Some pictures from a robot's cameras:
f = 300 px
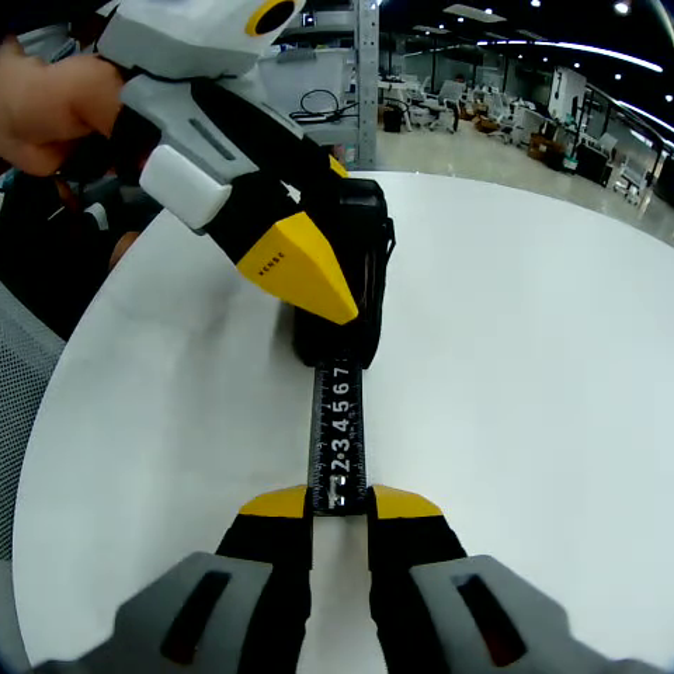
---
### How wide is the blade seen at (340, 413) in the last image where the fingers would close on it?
roughly 2.3 centimetres

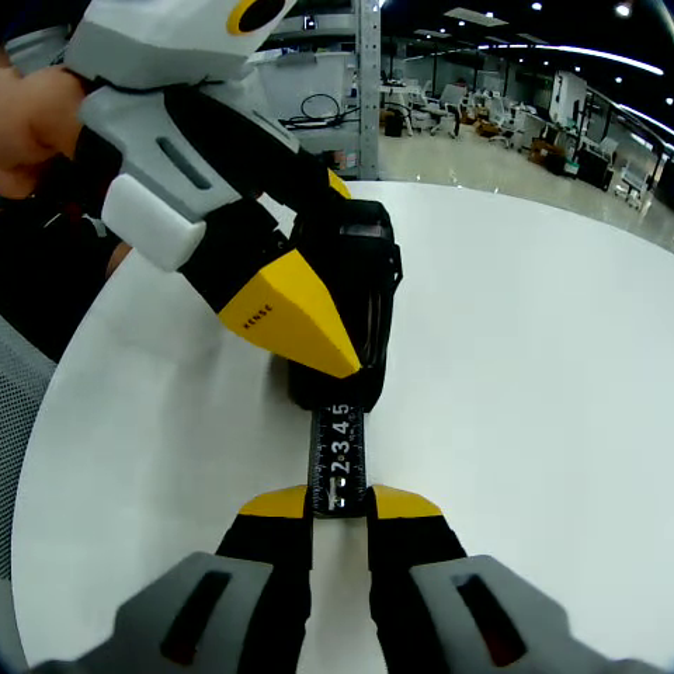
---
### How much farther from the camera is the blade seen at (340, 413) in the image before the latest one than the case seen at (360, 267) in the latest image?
2.4 centimetres

